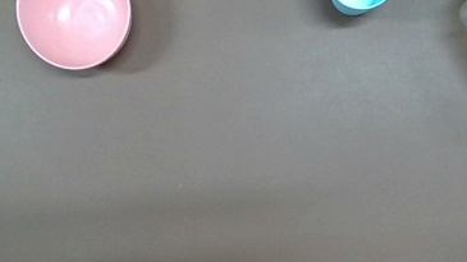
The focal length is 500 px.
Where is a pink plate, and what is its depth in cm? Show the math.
Position in the image: (74, 12)
Opposite edges: (17, 10), (131, 10)
Size in pixels = 131 - 17 = 114 px
Actual size: about 13.3 cm
Depth = focal length * actual size / size in pixels = 500 * 13.3 / 114 = 58.3 cm
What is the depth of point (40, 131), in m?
0.644
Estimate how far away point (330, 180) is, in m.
0.631
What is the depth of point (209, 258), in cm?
65.2
